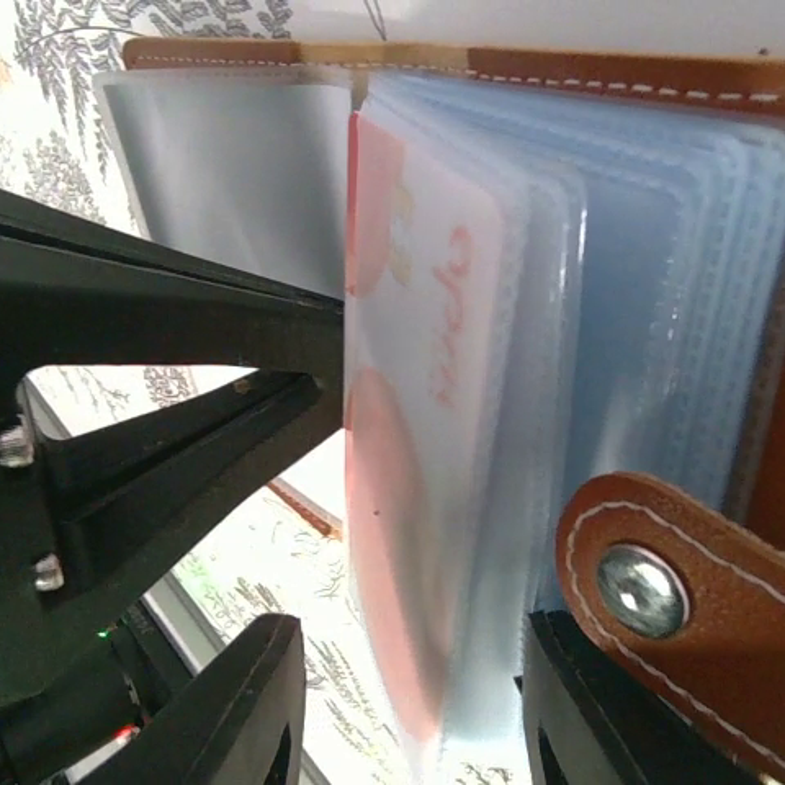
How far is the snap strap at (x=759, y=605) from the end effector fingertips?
4.9 centimeters.
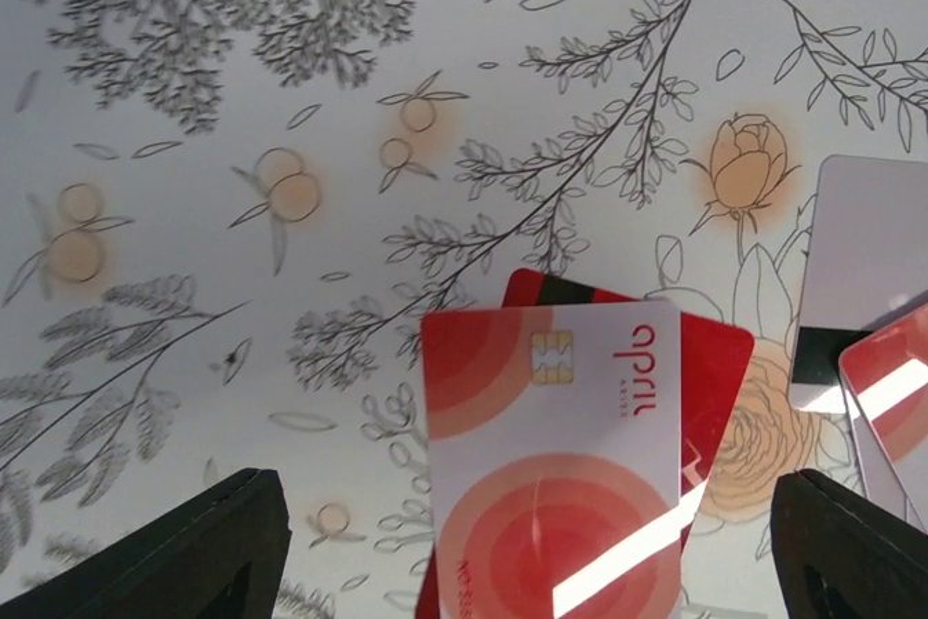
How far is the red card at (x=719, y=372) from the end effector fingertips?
5.4 centimeters.
